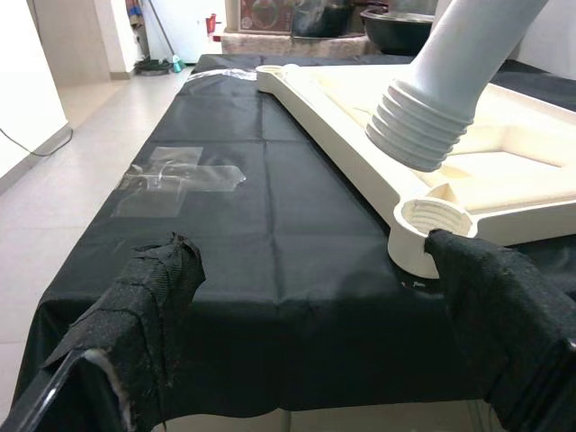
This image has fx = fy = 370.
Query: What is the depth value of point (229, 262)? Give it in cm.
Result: Approximately 25.9 cm.
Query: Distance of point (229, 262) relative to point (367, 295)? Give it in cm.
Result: They're about 9.7 cm apart.
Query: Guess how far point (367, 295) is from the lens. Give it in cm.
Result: Its depth is about 23.7 cm.
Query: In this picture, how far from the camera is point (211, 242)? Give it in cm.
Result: Somewhere near 27.8 cm.
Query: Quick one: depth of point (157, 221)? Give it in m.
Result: Roughly 0.296 m.
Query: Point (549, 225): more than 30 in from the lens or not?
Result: No.
